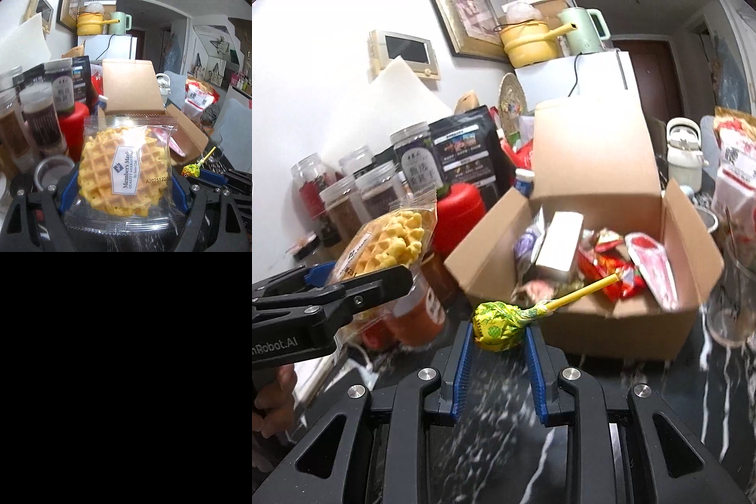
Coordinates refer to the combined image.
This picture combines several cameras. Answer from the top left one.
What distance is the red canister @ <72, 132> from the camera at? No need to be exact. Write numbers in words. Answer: Two hundred thirty-nine millimetres.
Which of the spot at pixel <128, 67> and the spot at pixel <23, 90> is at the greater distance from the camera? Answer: The spot at pixel <128, 67>.
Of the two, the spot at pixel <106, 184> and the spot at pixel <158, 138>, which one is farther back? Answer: The spot at pixel <158, 138>.
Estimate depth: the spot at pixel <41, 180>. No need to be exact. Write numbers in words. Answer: One hundred fifty-eight millimetres.
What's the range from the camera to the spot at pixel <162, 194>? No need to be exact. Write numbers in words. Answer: Eighty-one millimetres.
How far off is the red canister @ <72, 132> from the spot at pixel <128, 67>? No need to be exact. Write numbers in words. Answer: Three hundred sixty-three millimetres.
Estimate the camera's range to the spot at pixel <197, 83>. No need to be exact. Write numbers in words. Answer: Four hundred twenty-six millimetres.
